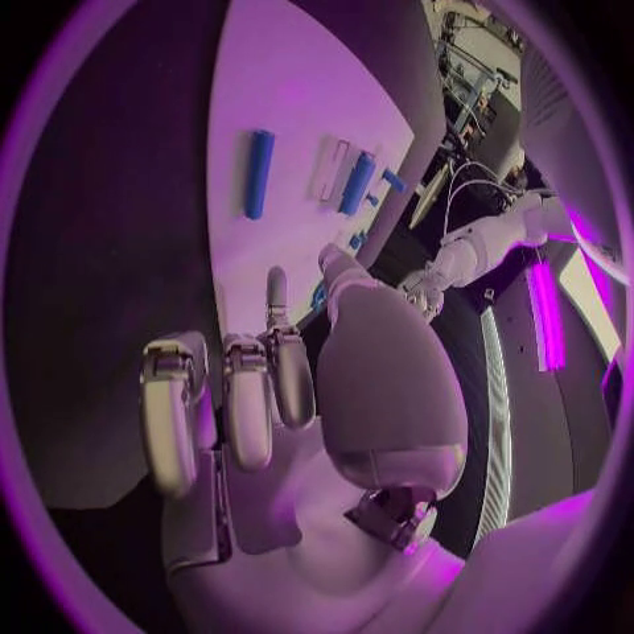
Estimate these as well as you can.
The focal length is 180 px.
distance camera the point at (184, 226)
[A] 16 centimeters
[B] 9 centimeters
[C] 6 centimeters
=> [B] 9 centimeters
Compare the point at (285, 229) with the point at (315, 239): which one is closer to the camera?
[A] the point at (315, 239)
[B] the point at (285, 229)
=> [B] the point at (285, 229)
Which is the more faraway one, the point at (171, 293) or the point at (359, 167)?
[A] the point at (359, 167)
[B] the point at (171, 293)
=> [A] the point at (359, 167)
